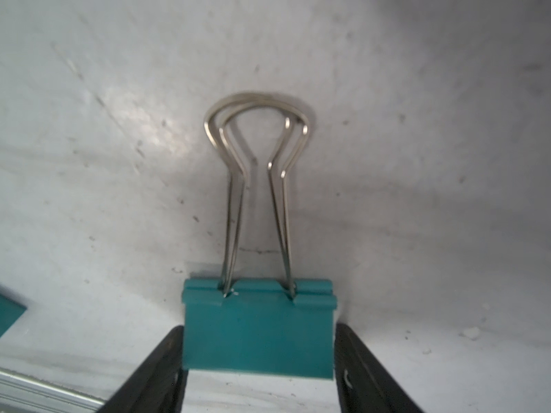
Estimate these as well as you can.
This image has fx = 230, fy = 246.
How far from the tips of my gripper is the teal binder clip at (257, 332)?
About 1.9 cm.
